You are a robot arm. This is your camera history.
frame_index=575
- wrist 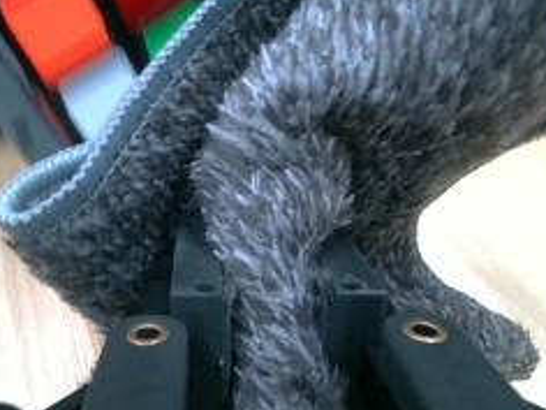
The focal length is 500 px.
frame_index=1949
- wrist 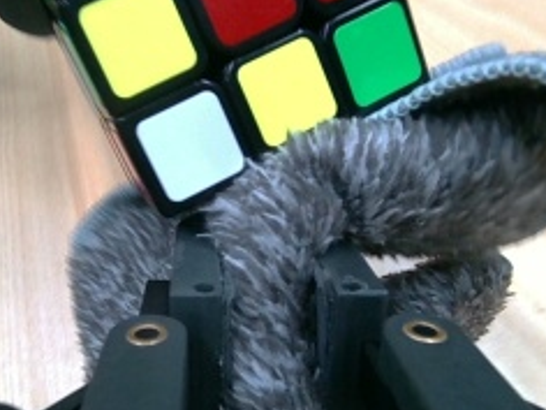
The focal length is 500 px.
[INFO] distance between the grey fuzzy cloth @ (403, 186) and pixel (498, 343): 4.4 in
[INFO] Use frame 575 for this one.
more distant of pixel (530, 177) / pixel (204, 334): pixel (530, 177)
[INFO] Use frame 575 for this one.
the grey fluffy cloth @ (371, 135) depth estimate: 3.5 in
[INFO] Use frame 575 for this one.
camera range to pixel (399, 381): 2.6 in
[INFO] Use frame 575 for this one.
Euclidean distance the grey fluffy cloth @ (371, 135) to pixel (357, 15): 0.8 in
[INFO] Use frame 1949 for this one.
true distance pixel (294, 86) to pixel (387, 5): 0.9 in
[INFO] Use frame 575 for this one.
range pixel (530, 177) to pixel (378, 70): 7.6 in
